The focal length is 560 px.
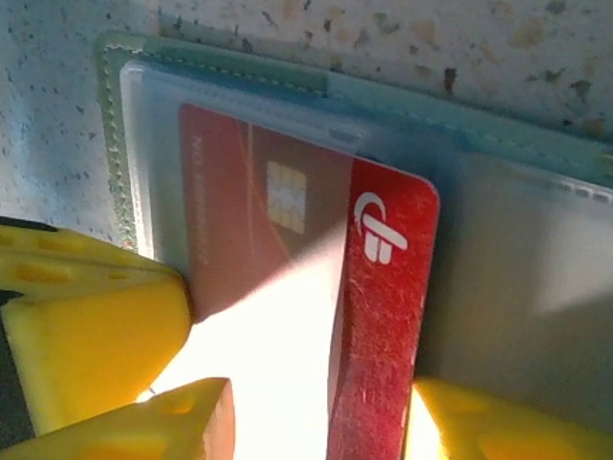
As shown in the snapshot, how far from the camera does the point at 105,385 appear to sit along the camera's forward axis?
104 millimetres

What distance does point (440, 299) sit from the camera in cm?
8.7

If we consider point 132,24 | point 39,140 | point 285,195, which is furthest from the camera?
point 39,140

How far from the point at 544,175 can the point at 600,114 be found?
0.010m

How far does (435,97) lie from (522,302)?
3.2 centimetres

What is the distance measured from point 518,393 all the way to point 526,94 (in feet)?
0.145

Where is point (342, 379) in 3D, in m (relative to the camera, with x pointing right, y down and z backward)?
(0.006, 0.026, -0.100)

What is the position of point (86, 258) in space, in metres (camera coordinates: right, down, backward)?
(-0.047, 0.006, -0.119)

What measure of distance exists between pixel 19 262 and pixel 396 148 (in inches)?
2.93

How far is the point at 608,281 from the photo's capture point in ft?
0.234

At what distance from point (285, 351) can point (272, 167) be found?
3.8cm

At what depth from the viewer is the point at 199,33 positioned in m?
0.108

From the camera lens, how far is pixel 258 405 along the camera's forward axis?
127 millimetres

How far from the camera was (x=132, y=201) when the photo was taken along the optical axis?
0.432ft

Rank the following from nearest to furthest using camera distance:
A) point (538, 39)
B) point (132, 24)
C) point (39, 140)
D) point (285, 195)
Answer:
point (538, 39), point (285, 195), point (132, 24), point (39, 140)

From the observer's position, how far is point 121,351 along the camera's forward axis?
0.106 meters

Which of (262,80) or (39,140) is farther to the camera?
(39,140)

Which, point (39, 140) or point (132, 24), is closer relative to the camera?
point (132, 24)

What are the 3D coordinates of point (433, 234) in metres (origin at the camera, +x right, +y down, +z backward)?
(0.017, 0.001, -0.077)

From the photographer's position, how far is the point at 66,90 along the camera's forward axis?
149 mm

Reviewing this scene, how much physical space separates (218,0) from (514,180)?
0.064m

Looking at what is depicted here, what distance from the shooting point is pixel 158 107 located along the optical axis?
11.0 cm

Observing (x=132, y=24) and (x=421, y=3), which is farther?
(x=132, y=24)
